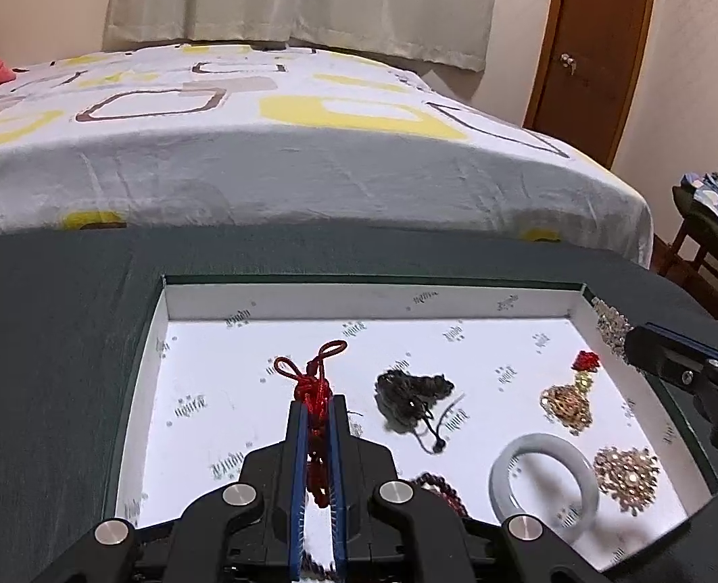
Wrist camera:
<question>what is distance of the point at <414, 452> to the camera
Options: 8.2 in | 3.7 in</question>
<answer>8.2 in</answer>
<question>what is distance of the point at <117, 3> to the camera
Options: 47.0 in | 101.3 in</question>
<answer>47.0 in</answer>
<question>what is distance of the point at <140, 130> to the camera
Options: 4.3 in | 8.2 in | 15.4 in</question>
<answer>15.4 in</answer>
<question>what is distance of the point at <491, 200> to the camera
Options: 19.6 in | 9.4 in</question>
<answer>19.6 in</answer>
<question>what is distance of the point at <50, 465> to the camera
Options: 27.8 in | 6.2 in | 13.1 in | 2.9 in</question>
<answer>6.2 in</answer>
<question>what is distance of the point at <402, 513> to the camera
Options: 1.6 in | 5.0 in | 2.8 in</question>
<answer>2.8 in</answer>
